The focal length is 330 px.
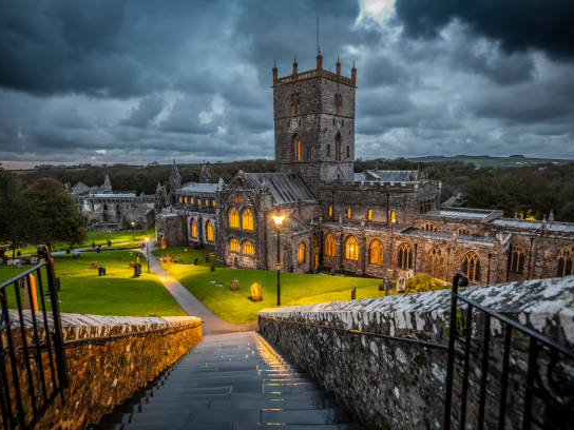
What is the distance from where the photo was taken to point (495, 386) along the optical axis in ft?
8.25

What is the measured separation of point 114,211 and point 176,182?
22127mm

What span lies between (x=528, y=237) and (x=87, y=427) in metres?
31.4

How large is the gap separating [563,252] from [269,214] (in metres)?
24.7

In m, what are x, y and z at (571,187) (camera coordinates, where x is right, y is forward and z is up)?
(37.95, 44.19, 3.74)

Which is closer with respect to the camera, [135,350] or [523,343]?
[523,343]

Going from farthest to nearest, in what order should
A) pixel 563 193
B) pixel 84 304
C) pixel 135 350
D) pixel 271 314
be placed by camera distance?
pixel 563 193 > pixel 84 304 > pixel 271 314 > pixel 135 350

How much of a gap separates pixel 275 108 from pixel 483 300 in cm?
4069

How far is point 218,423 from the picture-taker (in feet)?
13.7

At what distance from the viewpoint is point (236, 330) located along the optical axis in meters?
18.9

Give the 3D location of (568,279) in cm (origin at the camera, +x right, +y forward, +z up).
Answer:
(186, 219, -43)

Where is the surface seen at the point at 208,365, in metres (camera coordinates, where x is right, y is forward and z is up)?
(-2.04, 8.50, -3.90)

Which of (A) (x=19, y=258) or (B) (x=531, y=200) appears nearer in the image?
(A) (x=19, y=258)

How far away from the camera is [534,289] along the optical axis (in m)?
2.34

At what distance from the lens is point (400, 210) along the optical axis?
33742 mm

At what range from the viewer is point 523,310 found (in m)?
2.14

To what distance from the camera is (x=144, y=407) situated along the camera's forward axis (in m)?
5.00

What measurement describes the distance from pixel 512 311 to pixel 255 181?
33558 millimetres

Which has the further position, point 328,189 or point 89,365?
point 328,189

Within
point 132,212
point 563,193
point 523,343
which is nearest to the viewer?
point 523,343

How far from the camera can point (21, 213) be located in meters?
34.9

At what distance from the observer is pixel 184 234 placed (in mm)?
52651

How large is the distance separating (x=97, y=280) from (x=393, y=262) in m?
26.3
